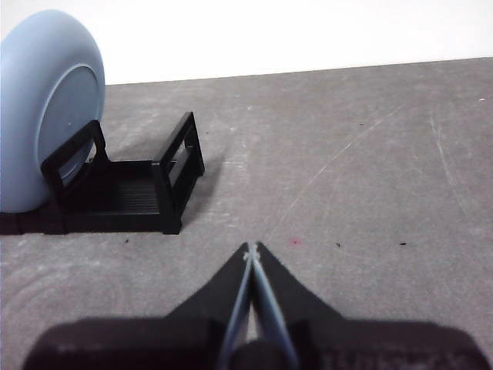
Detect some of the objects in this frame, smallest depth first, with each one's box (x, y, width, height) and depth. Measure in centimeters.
- light blue plate: [0, 10, 105, 203]; 28.9 cm
- black dish rack: [0, 112, 204, 123]; 39.3 cm

